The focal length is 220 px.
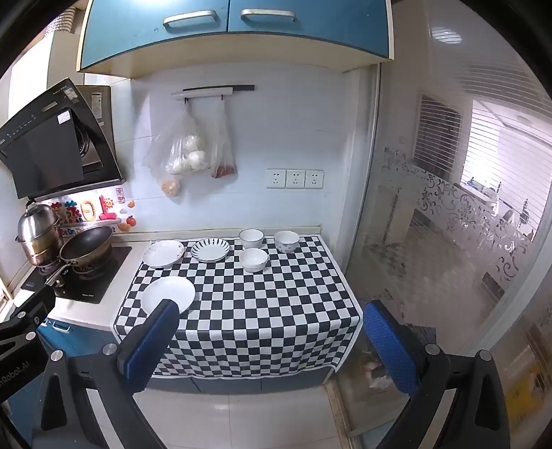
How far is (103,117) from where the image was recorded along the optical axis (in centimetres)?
63.4

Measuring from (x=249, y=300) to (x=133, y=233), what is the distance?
0.744m

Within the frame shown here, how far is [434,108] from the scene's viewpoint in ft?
1.353

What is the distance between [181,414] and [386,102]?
175.8cm

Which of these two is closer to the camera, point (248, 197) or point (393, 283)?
point (393, 283)

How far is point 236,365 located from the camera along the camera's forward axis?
2.231 feet

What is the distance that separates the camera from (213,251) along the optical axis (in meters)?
0.961

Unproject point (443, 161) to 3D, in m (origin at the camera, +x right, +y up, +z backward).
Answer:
(0.423, 0.166, -0.424)

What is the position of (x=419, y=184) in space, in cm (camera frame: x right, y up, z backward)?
(41.2, 12.2, -53.4)

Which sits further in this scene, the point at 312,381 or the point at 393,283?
the point at 312,381

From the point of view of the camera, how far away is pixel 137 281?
0.743 metres

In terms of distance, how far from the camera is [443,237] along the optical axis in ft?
1.462

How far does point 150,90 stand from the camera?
0.684 meters

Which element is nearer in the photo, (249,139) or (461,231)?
(461,231)

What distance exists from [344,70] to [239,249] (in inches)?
36.27

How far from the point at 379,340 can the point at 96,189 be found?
1.237m

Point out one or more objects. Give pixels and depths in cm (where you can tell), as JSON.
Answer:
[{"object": "blue-striped plate", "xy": [210, 249], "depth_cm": 97.1}, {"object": "flower-edged plate", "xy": [163, 253], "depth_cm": 91.6}, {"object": "black-and-white checkered cloth", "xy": [272, 310], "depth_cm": 68.9}, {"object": "glass partition", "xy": [451, 245]}, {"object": "plain white plate", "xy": [170, 294], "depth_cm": 70.9}]

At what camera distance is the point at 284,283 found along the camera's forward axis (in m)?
0.805
